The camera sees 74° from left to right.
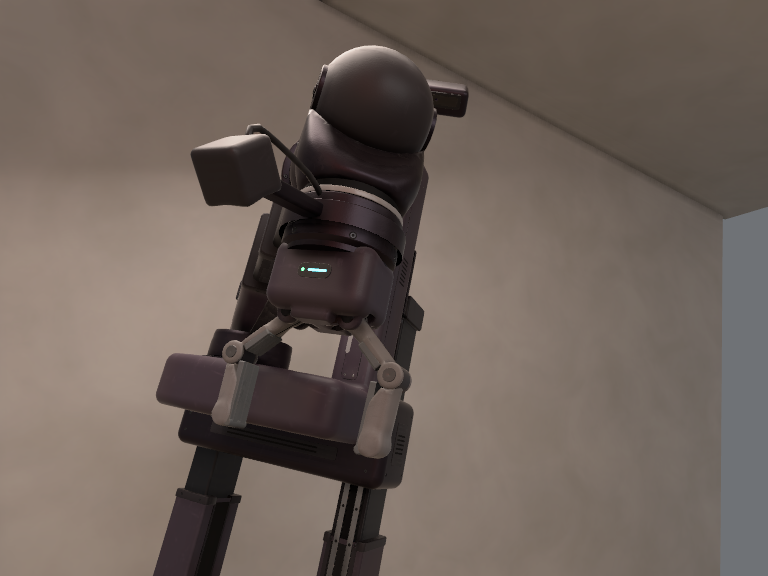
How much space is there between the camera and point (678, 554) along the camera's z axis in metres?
2.416

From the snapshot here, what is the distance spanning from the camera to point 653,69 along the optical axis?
212.9cm

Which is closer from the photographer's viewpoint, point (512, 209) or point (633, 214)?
point (512, 209)

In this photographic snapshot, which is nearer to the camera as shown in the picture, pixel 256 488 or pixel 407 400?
pixel 256 488

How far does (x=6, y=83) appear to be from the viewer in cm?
158.9

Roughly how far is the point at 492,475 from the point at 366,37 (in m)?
1.922

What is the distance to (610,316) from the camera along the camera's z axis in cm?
251.5

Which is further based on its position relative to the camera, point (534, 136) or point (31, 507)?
point (534, 136)

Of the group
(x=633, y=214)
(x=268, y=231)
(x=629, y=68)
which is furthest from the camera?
(x=633, y=214)

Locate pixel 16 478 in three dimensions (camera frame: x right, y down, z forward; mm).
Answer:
(-1027, 532, 1421)

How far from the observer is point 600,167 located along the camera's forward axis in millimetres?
2686

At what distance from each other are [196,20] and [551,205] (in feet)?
5.681

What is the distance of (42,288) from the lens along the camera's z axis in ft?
5.018

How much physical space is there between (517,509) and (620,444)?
2.172 feet

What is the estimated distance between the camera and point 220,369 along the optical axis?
2.630ft

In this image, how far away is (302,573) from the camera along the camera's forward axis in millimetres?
1692

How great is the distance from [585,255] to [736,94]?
905 mm

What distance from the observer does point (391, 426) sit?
0.239 m

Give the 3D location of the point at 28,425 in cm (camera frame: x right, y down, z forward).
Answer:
(-101.6, 39.3, 145.4)

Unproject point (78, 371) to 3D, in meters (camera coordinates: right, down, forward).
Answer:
(-0.919, 0.251, 1.529)

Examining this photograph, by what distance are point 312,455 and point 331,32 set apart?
1.823m

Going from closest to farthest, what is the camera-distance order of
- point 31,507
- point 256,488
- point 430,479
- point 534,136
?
1. point 31,507
2. point 256,488
3. point 430,479
4. point 534,136

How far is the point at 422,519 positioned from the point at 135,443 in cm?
104.6
